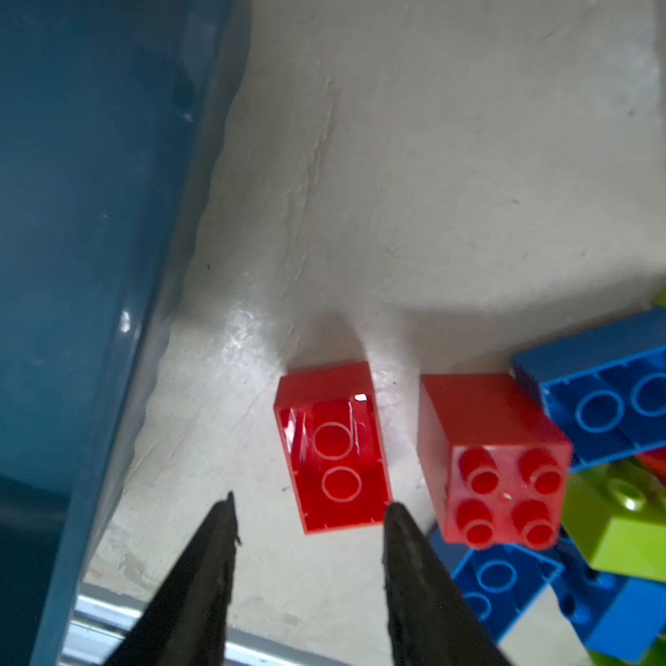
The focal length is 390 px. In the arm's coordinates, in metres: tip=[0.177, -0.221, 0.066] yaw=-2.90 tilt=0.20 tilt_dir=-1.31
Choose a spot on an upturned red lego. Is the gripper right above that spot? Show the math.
Upturned red lego: at (332, 447)
Going straight down, the gripper lands at: (315, 455)
Error right in the picture ~ 0.006 m
Error up in the picture ~ 0.003 m
Picture right, in the arm's axes = (cos(yaw), sin(yaw)) = (cos(-2.90), sin(-2.90)) = (-0.971, -0.239)
Picture up, in the arm's axes = (-sin(yaw), cos(yaw)) = (0.239, -0.971)
Move = error right * picture right + error up * picture up = 0.006 * (-0.971, -0.239) + 0.003 * (0.239, -0.971) = (-0.005, -0.004) m
Goal = tip + move = (0.177, -0.221) + (-0.005, -0.004) = (0.172, -0.225) m
Length of the move = sqrt((-0.005)**2 + (-0.004)**2) = 0.006 m
Lined up (within 0.02 m)? 0.006 < 0.02, so yes
